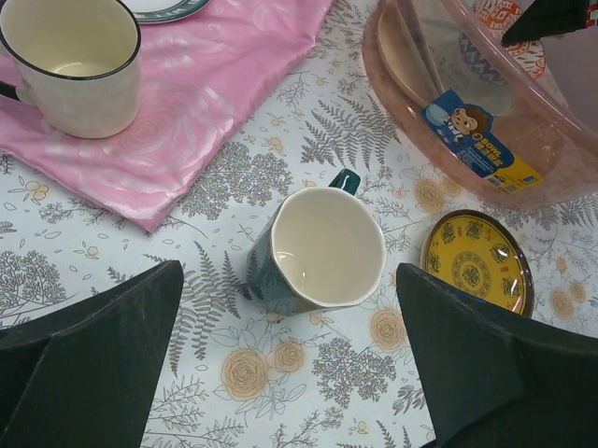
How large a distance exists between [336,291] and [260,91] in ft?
0.725

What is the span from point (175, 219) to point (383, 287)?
21.4 centimetres

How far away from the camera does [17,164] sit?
29.4cm

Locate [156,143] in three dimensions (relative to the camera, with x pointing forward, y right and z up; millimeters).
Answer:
(328, -121, 76)

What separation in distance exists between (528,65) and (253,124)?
1.144 feet

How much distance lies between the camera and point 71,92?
25.5 cm

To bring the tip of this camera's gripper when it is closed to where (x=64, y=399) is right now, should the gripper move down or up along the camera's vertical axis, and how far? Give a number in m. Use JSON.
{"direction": "down", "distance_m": 0.017}

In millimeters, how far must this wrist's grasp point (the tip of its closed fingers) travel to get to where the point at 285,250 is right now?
176

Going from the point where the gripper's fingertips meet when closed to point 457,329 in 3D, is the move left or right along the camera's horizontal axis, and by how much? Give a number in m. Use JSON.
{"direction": "right", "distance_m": 0.045}

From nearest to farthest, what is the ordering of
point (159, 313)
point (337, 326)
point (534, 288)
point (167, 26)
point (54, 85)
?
point (159, 313), point (54, 85), point (337, 326), point (167, 26), point (534, 288)

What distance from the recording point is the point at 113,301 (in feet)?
0.324

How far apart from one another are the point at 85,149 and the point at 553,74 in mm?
720

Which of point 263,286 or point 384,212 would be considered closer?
point 263,286

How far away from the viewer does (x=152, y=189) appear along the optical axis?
308 mm

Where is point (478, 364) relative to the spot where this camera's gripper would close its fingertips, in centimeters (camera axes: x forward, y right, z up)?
(-6.4, 4.5, -1.4)

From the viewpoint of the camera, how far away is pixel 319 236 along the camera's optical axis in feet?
0.942

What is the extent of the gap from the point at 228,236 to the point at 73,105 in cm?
15.9

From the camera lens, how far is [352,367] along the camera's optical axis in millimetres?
336

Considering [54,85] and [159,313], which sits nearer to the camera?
[159,313]

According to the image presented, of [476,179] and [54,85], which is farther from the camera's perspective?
[476,179]

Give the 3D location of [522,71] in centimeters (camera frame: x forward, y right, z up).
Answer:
(29.8, 19.0, 12.9)

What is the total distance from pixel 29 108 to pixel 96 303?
291 mm

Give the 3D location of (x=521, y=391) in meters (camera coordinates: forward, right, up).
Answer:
(0.069, 0.044, -0.032)

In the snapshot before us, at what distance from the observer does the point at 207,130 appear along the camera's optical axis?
13.42 inches

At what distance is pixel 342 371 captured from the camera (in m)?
0.331

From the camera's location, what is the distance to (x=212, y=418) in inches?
11.17

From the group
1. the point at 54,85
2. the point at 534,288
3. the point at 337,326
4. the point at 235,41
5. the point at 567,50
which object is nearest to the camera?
the point at 54,85
